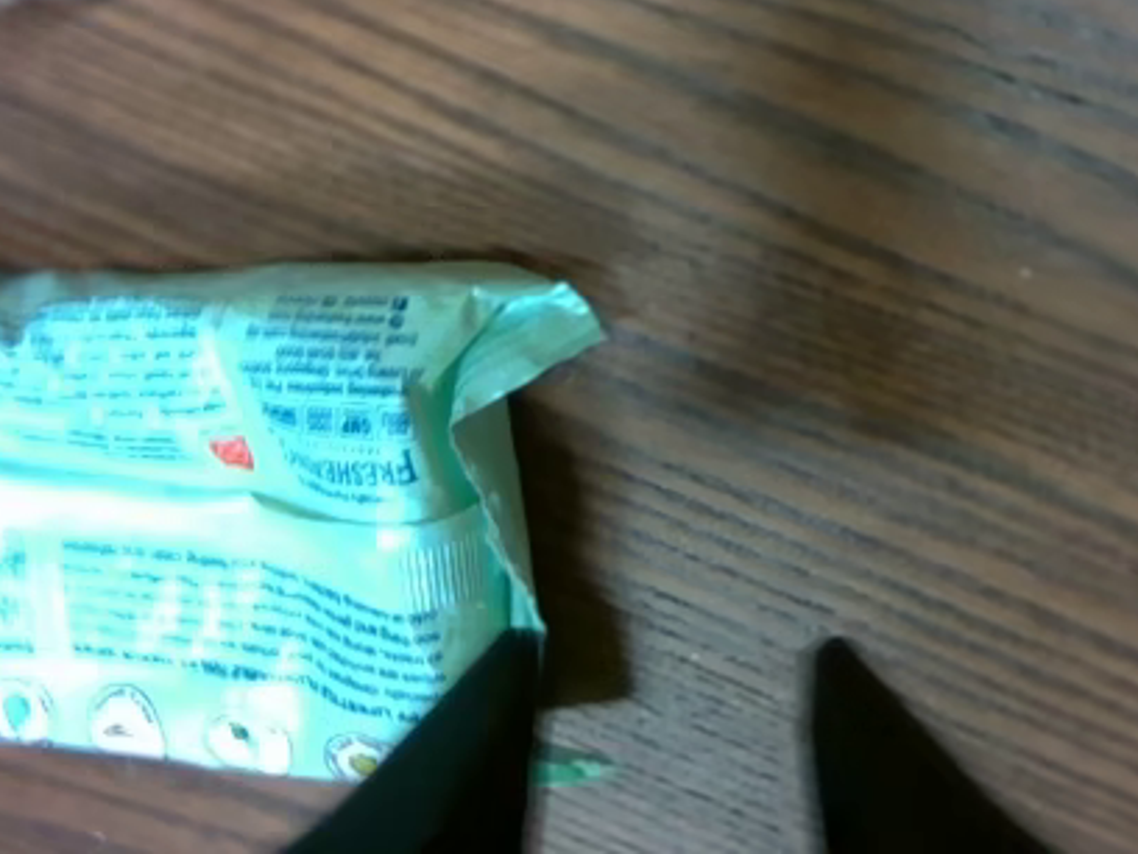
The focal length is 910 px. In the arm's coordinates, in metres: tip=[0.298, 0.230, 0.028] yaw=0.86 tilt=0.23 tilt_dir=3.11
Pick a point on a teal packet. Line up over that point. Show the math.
Teal packet: pixel (171, 467)
Going straight down, the gripper lands at: (717, 532)
Error right in the image ≈ -0.070 m
Error up in the image ≈ 0.012 m
Image right, in the arm's axes = (cos(yaw), sin(yaw)) = (cos(0.86), sin(0.86)) = (0.652, 0.758)
Image up, in the arm's axes = (-sin(yaw), cos(yaw)) = (-0.758, 0.652)
Move = error right × image right + error up × image up = -0.070 × (0.652, 0.758) + 0.012 × (-0.758, 0.652) = (-0.055, -0.045) m
Goal = tip + move = (0.298, 0.230) + (-0.055, -0.045) = (0.243, 0.185) m
Length of the move = √((-0.055)² + (-0.045)²) = 0.071 m
Lined up already (within 0.02 m)? 0.071 ≥ 0.02, so no
